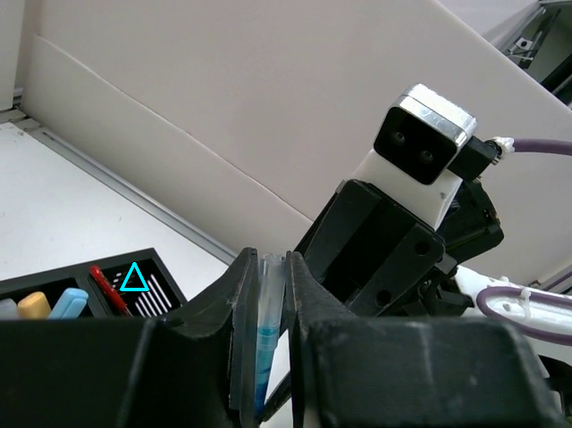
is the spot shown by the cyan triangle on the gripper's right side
No.
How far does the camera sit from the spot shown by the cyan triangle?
~43.9 centimetres.
